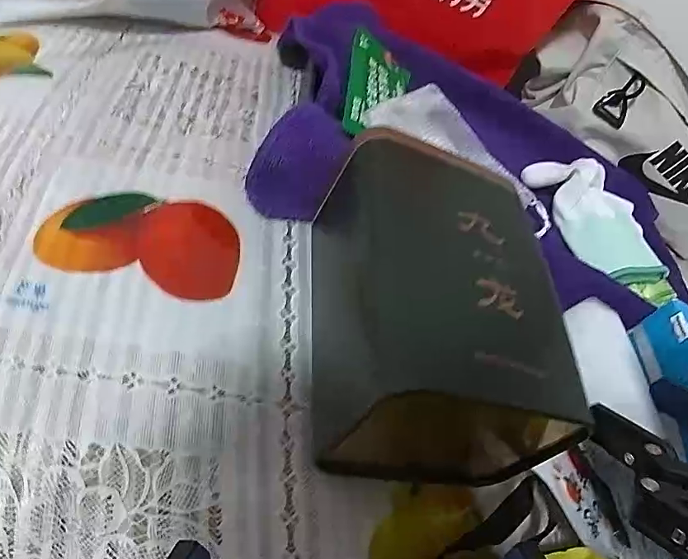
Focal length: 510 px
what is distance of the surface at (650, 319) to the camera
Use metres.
0.283 metres

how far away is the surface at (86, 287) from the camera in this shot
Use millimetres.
168 millimetres

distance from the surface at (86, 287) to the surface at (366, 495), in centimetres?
12.6 centimetres

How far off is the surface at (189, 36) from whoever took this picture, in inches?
12.5 inches

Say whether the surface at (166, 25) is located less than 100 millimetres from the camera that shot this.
nope

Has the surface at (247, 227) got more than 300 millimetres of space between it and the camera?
nope

